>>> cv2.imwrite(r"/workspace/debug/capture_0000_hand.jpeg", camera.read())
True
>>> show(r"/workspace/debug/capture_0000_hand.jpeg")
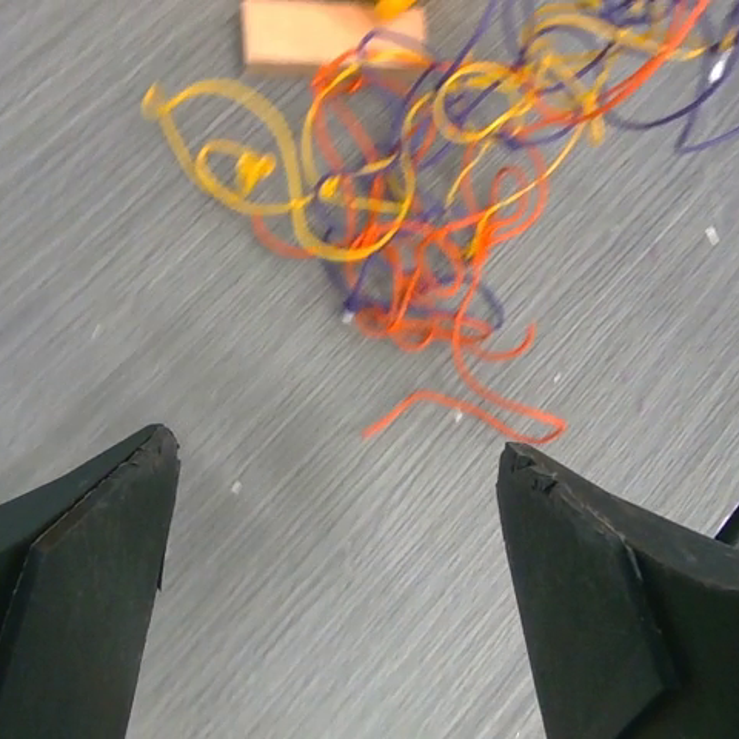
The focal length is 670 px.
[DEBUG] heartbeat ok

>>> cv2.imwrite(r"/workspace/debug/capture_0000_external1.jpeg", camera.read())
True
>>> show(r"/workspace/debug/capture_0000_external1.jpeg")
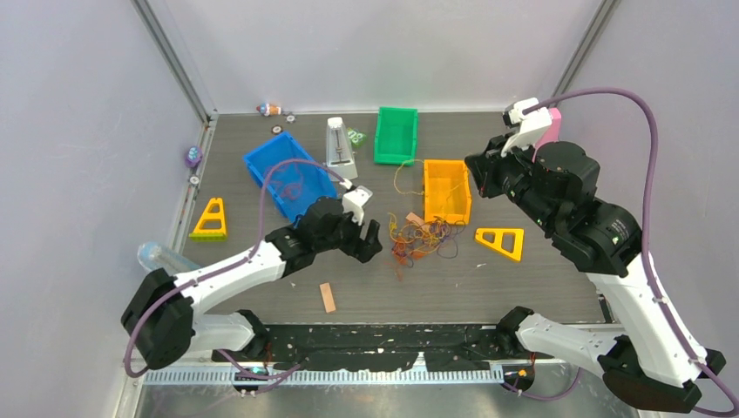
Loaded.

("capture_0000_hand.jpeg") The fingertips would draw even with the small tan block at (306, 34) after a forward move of 19.1 centimeters.
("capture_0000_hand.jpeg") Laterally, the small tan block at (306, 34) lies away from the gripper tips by 1.3 centimeters left.
